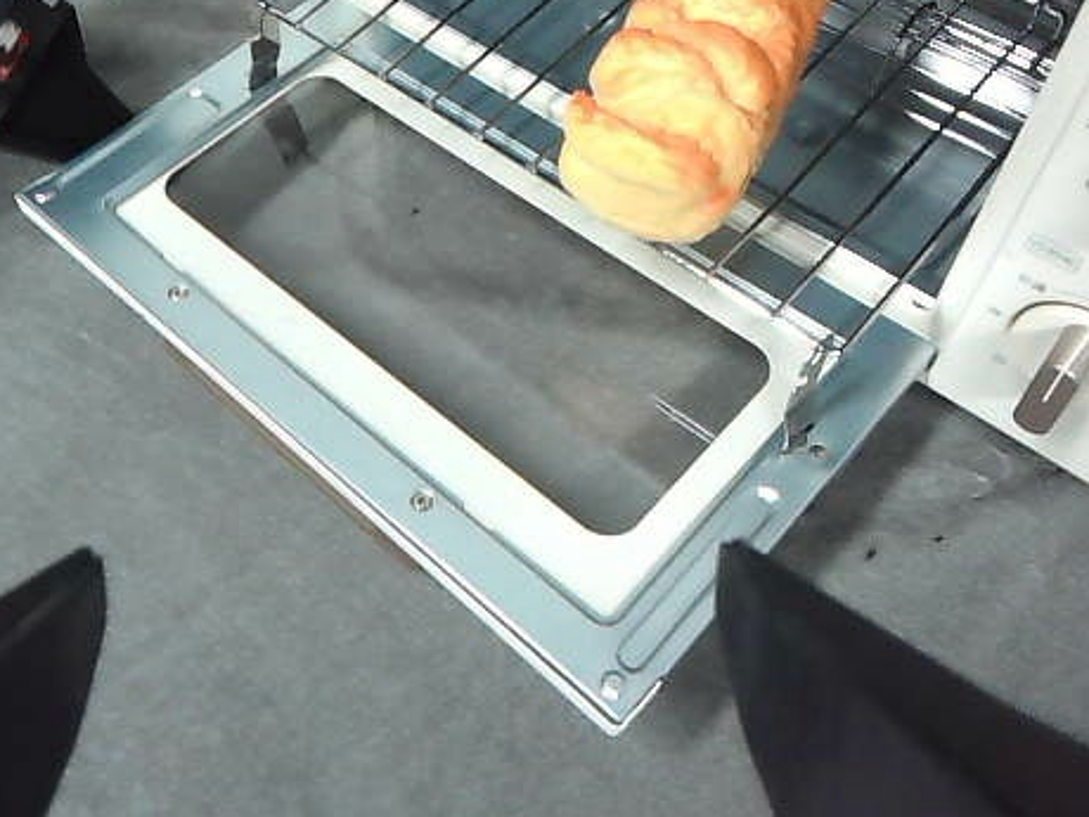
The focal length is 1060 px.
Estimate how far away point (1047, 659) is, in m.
0.324
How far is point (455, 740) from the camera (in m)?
0.331
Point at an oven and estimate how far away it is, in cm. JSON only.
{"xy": [557, 403], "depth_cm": 39.0}
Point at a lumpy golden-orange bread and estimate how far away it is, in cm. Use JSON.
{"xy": [671, 131], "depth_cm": 29.4}
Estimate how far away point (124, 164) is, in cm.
41.2
